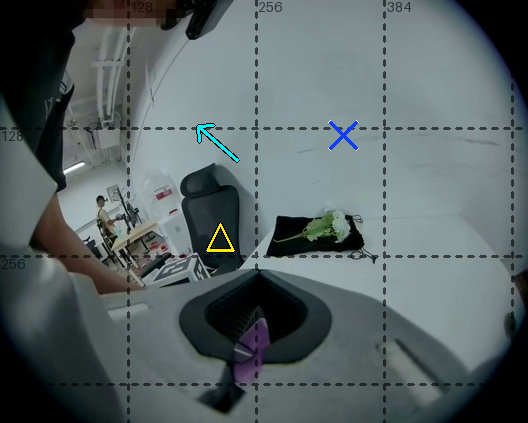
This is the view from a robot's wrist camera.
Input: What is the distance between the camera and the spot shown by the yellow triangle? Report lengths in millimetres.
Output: It's 759 mm away.
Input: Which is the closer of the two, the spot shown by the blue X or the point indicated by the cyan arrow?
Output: Closer: the spot shown by the blue X
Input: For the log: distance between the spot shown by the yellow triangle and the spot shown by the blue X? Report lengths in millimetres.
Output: That's roughly 802 mm.
